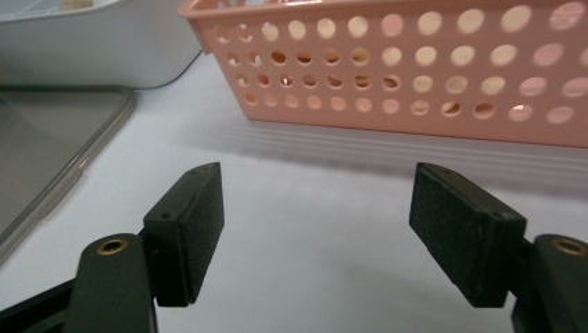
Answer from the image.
Prompt: Which object, the pink perforated basket @ (x=431, y=65) or point (x=38, y=157), has more distance to the camera?
Response: point (x=38, y=157)

Prompt: Guess how far point (x=36, y=29) is from the lens. Report lengths in cm. Number only.
Response: 25.5

Prompt: Between point (x=175, y=240) and the pink perforated basket @ (x=431, y=65), how far is it in cm? Number only.
Response: 13.2

Prompt: distance camera point (x=67, y=31)
Report lengths in cm. Number only.
Response: 24.6

Prompt: How much more remote from the camera is point (x=260, y=163) than point (x=175, y=240) in cm? Number only.
Response: 12.5

Prompt: What's the range from the camera to point (x=567, y=125) in cm? Number only.
Response: 14.1

